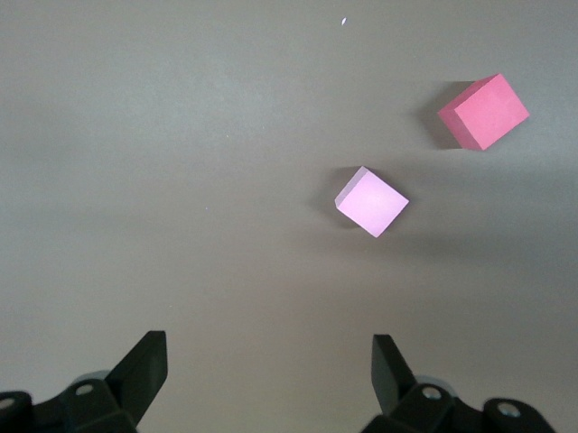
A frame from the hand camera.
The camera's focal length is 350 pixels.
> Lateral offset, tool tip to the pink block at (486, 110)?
right: 9.0 inches
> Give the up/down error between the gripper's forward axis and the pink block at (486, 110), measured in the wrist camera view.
up: 6.5 inches
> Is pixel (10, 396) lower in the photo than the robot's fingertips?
yes
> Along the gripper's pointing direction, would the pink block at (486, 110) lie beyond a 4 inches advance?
yes
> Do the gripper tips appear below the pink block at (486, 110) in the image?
yes
